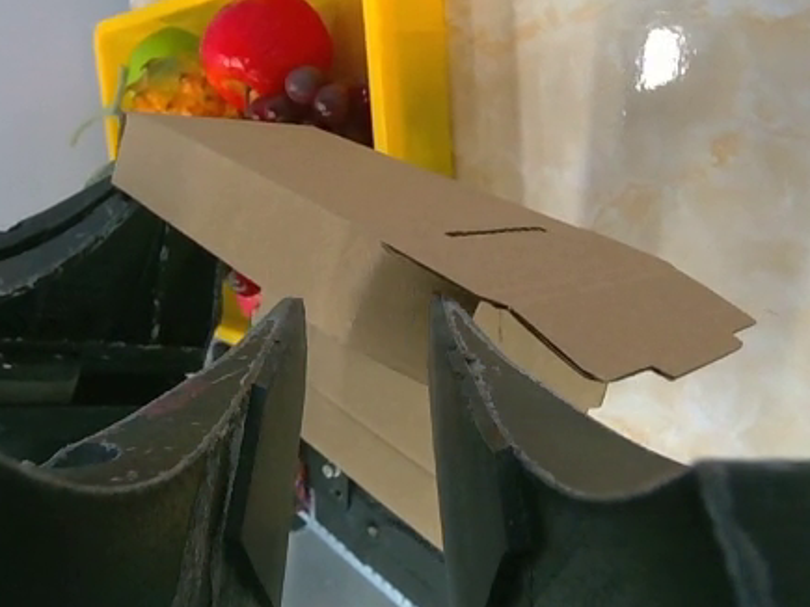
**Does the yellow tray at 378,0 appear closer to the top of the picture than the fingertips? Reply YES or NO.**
YES.

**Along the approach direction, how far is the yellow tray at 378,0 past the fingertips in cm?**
Roughly 22.3 cm.

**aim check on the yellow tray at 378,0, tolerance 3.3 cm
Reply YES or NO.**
NO.

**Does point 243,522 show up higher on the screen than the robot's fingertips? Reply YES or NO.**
NO.

